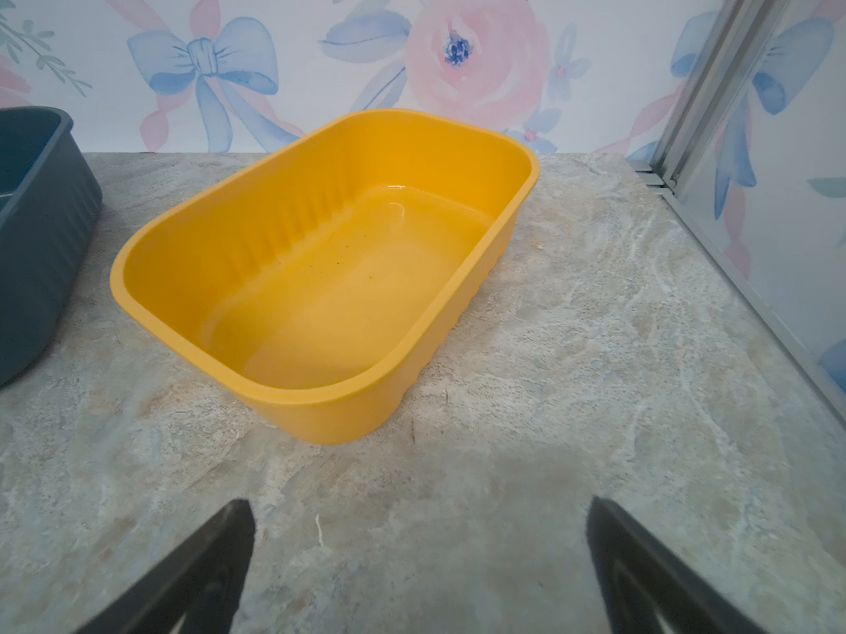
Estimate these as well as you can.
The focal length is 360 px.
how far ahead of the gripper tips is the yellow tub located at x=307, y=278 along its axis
17.9 cm
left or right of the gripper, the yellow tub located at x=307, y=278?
left
